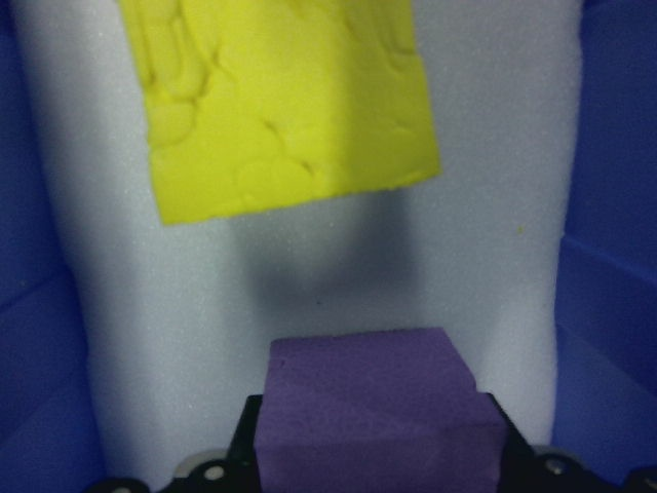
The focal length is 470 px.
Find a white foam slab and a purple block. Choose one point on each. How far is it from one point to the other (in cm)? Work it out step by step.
White foam slab: pixel (188, 303), depth: about 16.4 cm
Purple block: pixel (375, 411), depth: about 12.3 cm
Offset across the image: about 6.5 cm
Depth offset = 16.4 - 12.3 = 4.1 cm
Distance = sqrt(offset across the image^2 + depth offset^2) = sqrt(6.5^2 + 4.1^2) = 7.7 cm
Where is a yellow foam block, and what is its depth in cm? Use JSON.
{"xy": [283, 103], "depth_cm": 9.7}
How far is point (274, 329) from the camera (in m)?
0.168
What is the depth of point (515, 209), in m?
0.162
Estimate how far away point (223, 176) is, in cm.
10.0
